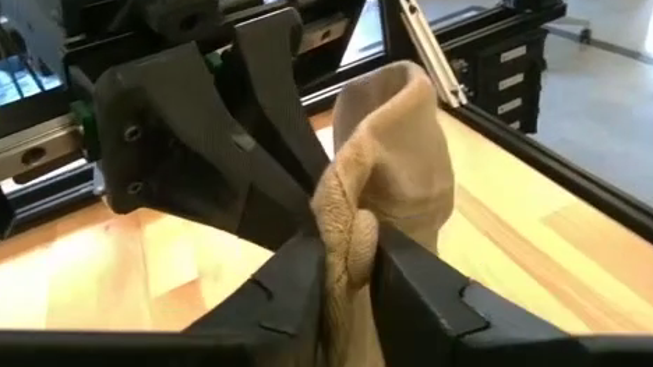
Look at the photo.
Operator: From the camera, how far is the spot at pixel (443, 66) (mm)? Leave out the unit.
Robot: 560
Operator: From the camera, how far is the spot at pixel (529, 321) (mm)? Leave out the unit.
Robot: 63
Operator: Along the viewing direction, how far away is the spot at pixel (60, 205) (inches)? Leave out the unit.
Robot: 20.3
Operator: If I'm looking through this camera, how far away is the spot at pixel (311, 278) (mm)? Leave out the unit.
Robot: 75
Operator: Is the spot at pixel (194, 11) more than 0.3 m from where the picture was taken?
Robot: No
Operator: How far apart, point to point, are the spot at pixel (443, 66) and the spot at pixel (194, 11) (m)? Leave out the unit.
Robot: 0.470
